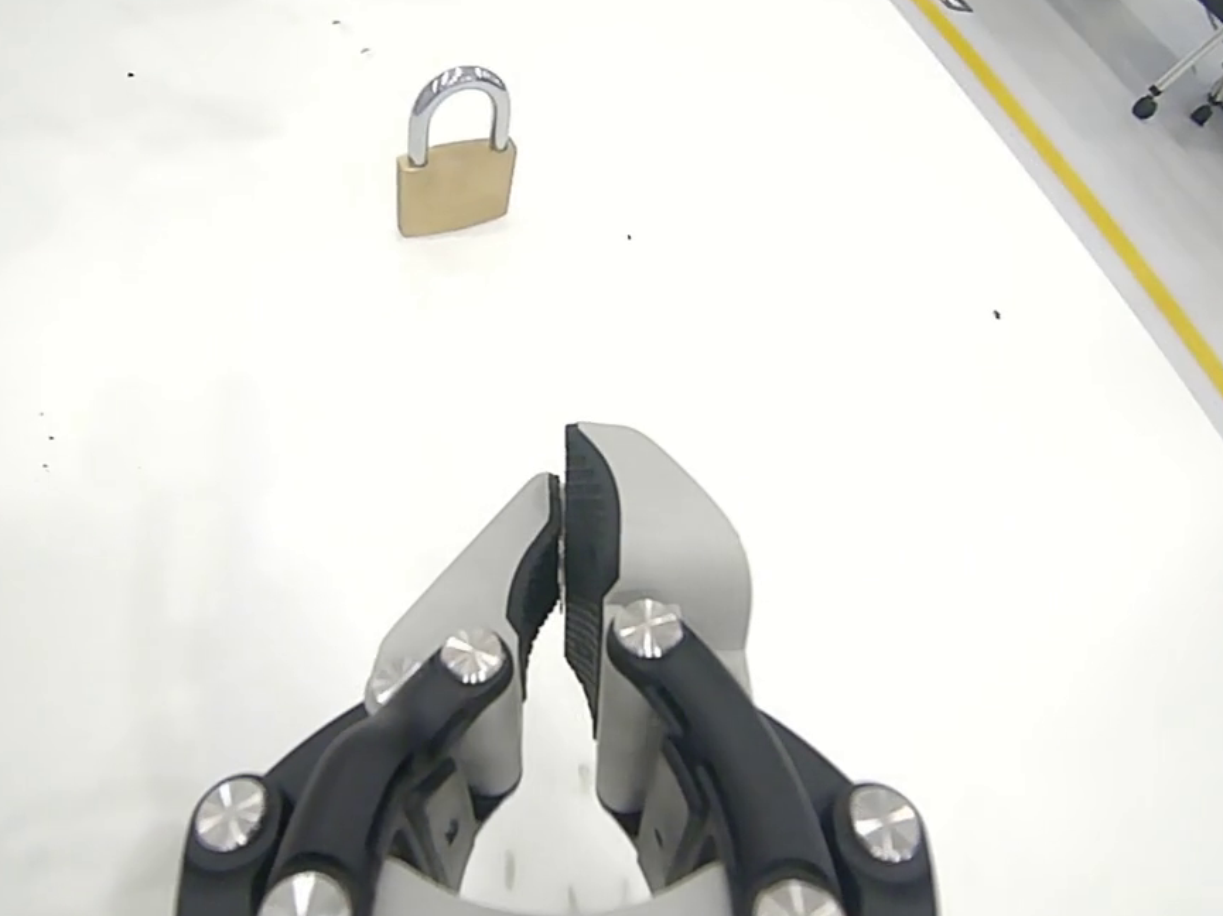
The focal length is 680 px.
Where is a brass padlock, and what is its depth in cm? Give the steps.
Position in the image: (450, 188)
Edges: (456, 67), (456, 229)
Apparent size = 229 − 67 = 162 px
Physical size ≈ 5.9 cm
Depth = focal length × physical size ÷ apparent size = 680 × 5.9 ÷ 162 = 24.8 cm
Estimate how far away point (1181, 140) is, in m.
1.918
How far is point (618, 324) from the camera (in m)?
0.254
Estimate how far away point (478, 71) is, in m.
0.219
